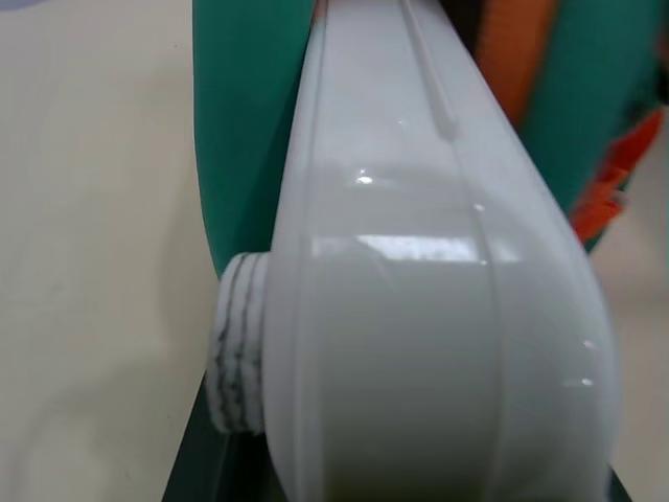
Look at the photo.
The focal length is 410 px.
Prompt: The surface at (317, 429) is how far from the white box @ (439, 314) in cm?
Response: 2.5 centimetres.

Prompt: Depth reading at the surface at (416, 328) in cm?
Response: 6.2 centimetres.

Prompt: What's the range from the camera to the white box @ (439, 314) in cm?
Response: 6.2 centimetres.

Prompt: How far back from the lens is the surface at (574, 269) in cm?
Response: 6.2 centimetres.

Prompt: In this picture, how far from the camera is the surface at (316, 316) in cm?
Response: 6.1 centimetres.

